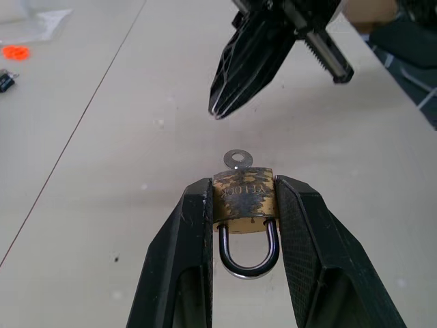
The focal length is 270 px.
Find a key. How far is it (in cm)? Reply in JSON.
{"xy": [237, 159], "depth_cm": 11.9}
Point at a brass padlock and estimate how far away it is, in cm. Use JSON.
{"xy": [244, 199], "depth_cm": 9.2}
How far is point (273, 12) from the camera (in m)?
0.145
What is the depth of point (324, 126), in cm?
27.9
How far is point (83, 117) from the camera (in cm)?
32.1
